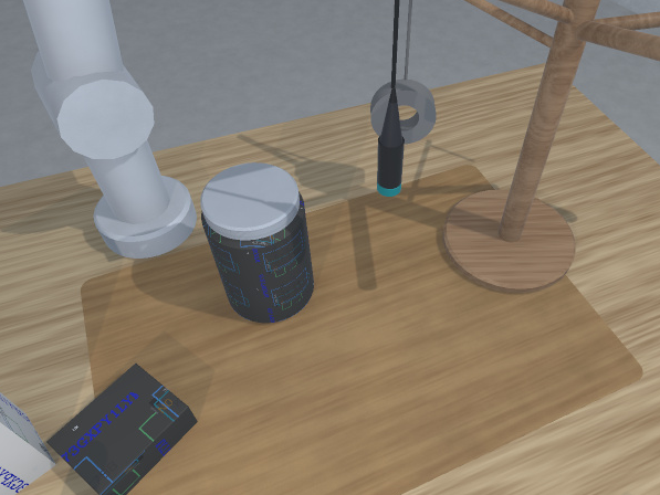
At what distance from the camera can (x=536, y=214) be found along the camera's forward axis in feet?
1.956

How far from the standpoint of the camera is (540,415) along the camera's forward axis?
0.462m

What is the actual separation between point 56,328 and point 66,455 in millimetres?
154

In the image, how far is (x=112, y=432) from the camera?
44.5 cm

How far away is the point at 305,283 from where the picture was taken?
523mm

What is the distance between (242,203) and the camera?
453 millimetres

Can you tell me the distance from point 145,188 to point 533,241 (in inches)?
15.99

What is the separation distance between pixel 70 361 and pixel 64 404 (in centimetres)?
4.3

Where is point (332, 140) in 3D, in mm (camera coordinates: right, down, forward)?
(4, -140, 716)

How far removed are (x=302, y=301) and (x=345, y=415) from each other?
0.119m

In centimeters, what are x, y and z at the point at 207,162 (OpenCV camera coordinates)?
(-15.2, -10.6, 69.8)

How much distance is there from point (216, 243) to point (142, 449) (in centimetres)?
16.9

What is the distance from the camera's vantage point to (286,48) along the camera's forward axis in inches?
99.65

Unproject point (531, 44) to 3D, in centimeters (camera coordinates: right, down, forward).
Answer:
(95.0, -95.8, 248.9)

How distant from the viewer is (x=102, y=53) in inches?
17.92

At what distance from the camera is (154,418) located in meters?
0.451

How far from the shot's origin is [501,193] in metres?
0.620
